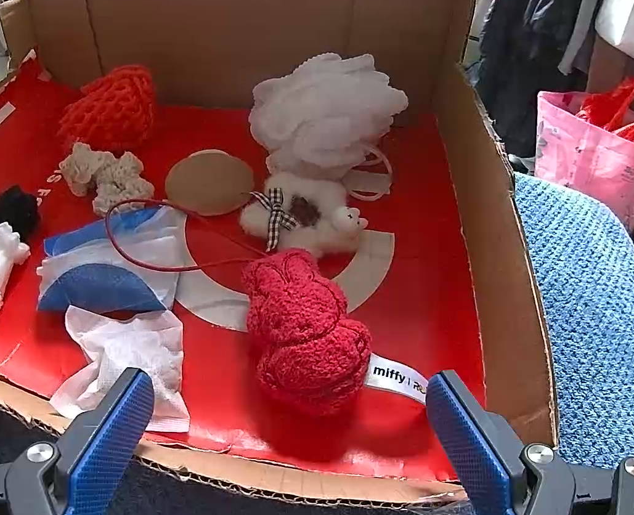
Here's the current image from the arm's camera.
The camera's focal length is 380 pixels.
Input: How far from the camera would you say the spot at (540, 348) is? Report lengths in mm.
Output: 95 mm.
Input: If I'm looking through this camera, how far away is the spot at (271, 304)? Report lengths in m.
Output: 0.146 m.
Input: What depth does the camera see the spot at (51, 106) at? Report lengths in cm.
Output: 25.9 cm.
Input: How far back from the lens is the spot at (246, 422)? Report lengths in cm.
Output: 14.0 cm.
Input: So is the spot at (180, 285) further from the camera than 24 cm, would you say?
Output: No.
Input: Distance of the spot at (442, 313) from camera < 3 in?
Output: No.
